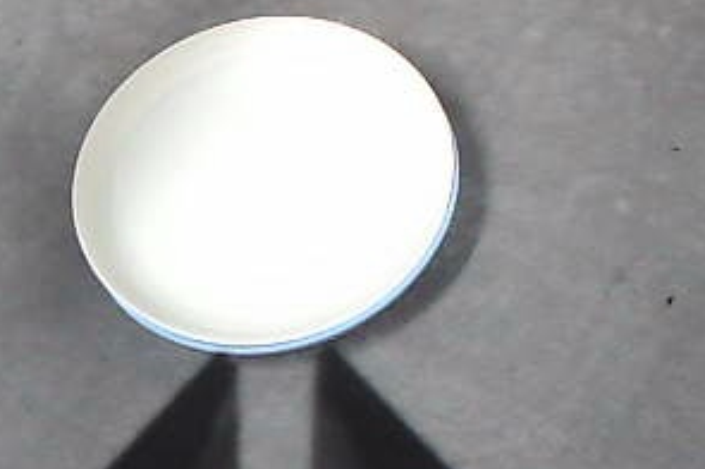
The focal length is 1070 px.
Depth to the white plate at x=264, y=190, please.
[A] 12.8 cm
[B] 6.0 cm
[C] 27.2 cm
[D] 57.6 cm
D
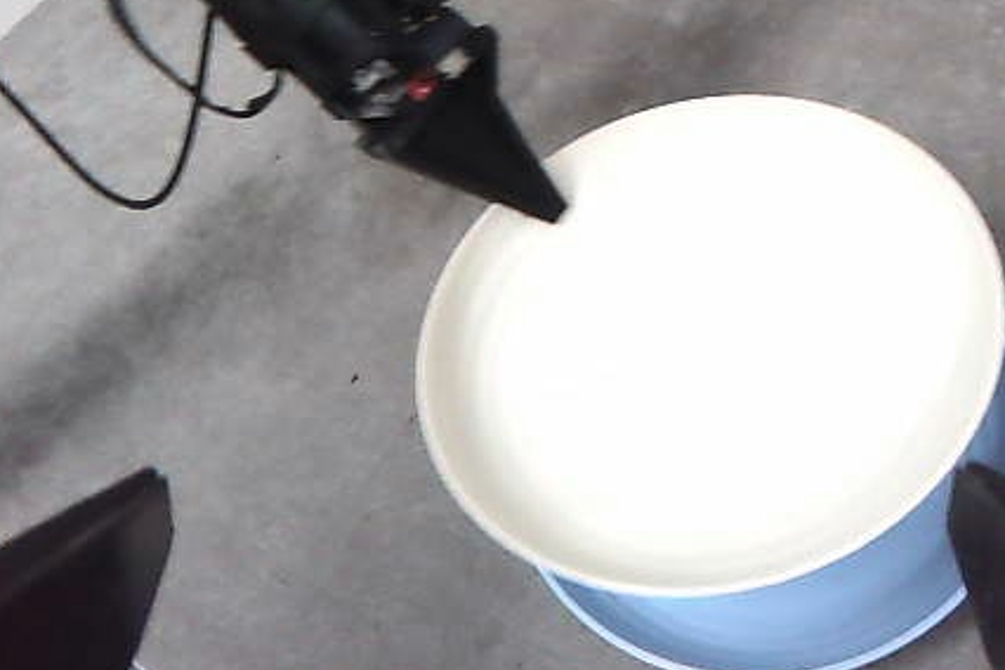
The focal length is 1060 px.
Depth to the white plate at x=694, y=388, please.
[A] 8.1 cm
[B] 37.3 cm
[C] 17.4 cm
B
